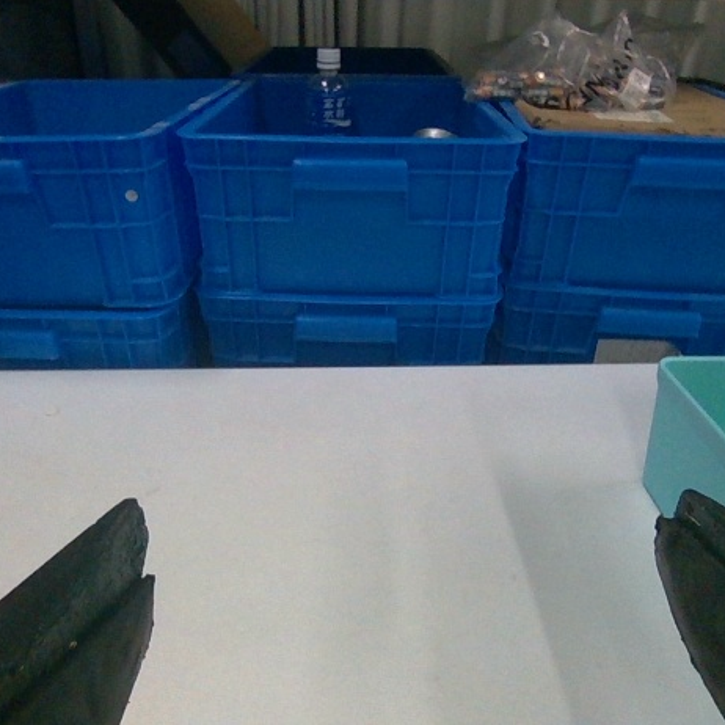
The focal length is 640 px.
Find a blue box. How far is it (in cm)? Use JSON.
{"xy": [255, 328], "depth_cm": 65.3}
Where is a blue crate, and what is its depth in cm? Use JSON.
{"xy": [383, 211], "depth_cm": 58.7}
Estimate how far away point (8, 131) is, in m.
0.81
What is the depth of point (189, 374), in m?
0.60
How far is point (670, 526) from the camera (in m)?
0.10
